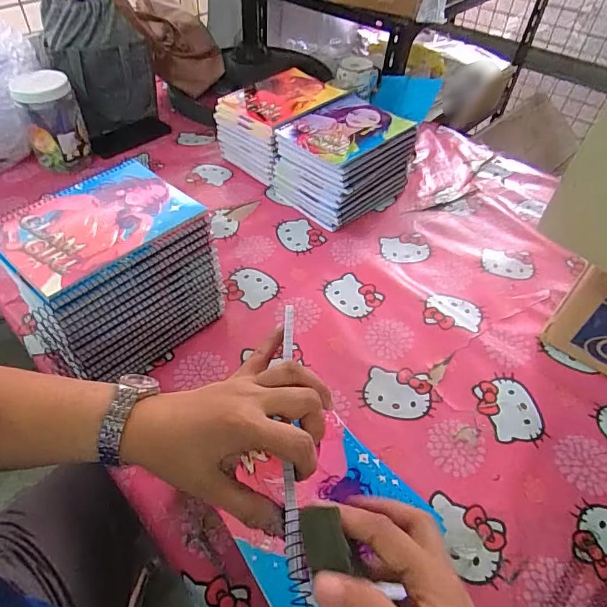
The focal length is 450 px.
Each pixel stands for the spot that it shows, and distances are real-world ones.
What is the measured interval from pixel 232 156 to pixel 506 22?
1.319 meters

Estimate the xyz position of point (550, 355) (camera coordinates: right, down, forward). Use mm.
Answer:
(321, 68, 608)

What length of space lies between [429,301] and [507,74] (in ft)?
4.202

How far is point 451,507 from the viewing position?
472 millimetres

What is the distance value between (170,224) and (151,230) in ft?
0.072

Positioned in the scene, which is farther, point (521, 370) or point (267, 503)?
point (521, 370)

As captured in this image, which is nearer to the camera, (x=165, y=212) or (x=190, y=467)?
(x=190, y=467)

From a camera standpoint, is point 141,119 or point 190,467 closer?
point 190,467

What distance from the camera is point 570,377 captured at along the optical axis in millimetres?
586

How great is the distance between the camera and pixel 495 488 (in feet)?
1.601

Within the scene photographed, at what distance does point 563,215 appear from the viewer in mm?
483

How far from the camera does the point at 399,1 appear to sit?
95.7cm

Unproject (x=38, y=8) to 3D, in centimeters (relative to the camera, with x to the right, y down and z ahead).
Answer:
(-52.0, -57.7, 86.7)

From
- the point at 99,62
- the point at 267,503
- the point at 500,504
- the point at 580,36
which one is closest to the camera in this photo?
the point at 267,503

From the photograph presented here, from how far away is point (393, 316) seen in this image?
645 millimetres

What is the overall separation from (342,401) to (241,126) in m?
0.536

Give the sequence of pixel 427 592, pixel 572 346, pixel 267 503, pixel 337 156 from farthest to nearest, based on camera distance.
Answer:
pixel 337 156, pixel 572 346, pixel 267 503, pixel 427 592

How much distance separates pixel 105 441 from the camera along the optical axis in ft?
0.980

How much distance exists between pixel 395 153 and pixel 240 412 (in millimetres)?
619

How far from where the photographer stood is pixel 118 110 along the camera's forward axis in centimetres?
92.2

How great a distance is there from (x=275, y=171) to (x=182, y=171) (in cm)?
19.0

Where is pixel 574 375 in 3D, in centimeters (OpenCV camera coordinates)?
(33.9, 9.1, 58.9)

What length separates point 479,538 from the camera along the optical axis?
1.491 ft
